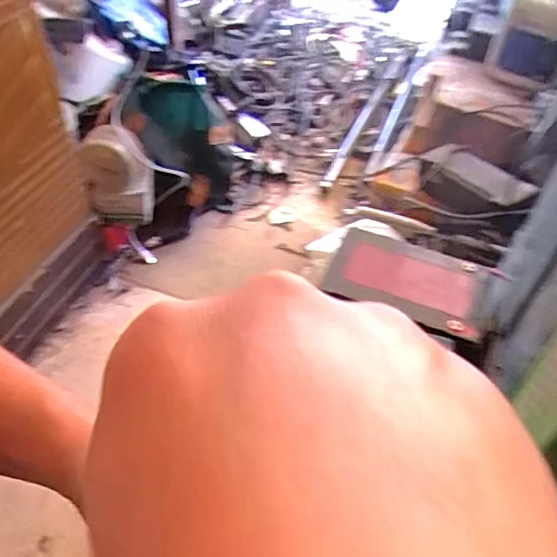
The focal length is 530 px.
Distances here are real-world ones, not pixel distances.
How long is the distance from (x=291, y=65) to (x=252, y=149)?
25.1 centimetres

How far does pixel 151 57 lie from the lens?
2.990 feet

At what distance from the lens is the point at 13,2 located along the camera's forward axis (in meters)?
0.487

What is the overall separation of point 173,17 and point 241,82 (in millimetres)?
222

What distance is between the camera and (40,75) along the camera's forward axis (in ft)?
1.814

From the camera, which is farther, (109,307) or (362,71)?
(362,71)

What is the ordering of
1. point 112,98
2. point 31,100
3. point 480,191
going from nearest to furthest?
point 31,100, point 480,191, point 112,98

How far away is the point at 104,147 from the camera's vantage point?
0.720m

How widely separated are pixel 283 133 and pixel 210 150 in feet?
0.911

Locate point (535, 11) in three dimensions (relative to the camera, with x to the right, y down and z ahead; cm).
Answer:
(37.7, -39.2, 76.4)

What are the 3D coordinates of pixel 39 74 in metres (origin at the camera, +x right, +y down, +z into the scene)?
(-0.251, -0.214, 0.552)

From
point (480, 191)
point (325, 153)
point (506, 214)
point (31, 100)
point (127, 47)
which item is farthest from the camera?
point (325, 153)

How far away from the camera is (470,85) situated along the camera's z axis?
0.817 m

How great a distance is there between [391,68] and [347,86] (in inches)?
5.65

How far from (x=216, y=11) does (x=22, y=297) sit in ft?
2.283

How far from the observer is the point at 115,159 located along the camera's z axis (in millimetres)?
732

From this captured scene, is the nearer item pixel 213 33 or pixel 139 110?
pixel 139 110

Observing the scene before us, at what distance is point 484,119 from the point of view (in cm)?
79.6

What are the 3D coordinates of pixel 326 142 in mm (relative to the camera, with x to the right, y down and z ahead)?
(98, -277, 1067)

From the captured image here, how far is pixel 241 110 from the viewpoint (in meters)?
0.989

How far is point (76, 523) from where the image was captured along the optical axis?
58.1cm

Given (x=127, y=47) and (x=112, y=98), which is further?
(x=127, y=47)

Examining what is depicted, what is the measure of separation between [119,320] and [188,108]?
34.0cm
